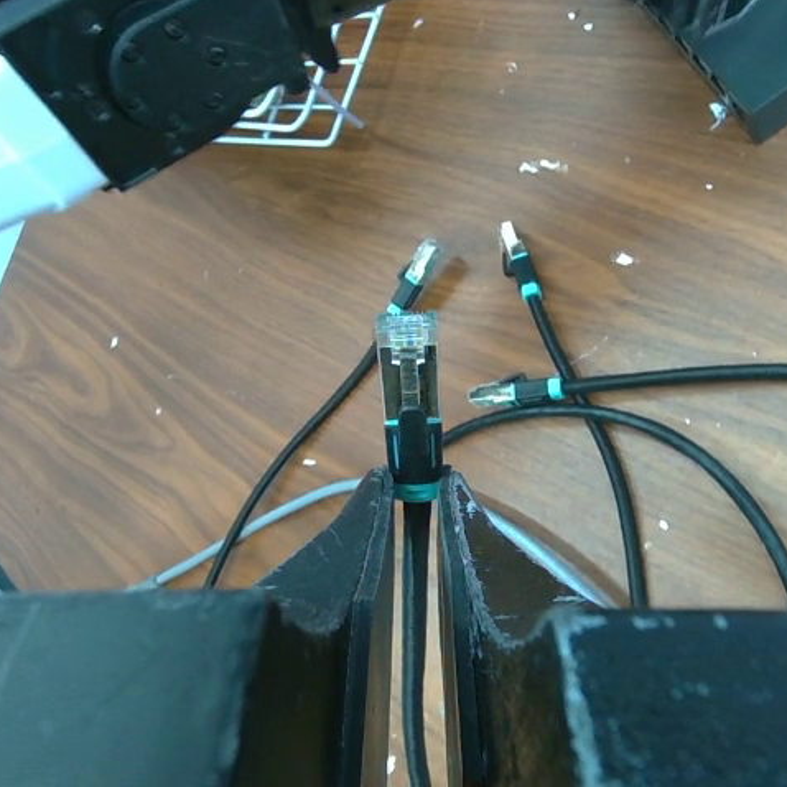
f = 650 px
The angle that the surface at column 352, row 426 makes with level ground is 0°.
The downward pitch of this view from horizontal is 54°.
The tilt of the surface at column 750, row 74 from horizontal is 2°.
